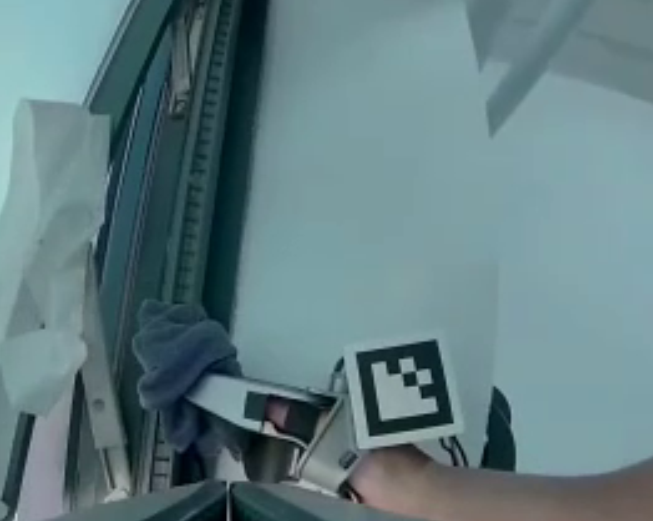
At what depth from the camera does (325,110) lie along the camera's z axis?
0.410 metres

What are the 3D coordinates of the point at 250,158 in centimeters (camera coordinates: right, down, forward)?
(-7.8, -11.0, 39.2)

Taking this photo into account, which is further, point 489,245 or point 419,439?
point 489,245

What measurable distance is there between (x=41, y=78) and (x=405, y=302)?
0.390m

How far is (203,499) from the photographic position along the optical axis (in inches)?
3.26

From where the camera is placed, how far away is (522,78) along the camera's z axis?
1178 mm

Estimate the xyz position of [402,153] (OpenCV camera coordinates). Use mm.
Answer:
(81, -111, 400)

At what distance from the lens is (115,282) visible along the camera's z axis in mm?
323

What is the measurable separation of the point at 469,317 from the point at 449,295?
0.092 feet

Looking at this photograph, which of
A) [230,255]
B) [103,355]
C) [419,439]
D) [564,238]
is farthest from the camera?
[564,238]

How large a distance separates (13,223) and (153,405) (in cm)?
19.0

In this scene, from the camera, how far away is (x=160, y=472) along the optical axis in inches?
10.55

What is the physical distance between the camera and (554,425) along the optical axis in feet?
4.407

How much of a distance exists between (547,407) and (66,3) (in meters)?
1.745

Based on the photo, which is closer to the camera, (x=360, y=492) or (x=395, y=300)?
(x=360, y=492)

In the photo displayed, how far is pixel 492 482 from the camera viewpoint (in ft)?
0.701

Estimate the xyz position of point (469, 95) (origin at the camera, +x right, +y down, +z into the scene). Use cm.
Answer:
(16.7, -18.6, 42.4)

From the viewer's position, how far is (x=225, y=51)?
373 mm

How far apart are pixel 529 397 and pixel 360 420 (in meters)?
1.461

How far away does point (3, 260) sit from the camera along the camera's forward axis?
0.230 metres

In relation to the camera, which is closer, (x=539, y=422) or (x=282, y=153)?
(x=282, y=153)

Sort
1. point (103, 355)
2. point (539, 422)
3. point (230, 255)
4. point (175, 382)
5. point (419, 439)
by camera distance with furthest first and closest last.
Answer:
point (539, 422) > point (230, 255) > point (103, 355) > point (175, 382) > point (419, 439)

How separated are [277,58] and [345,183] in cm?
18.1
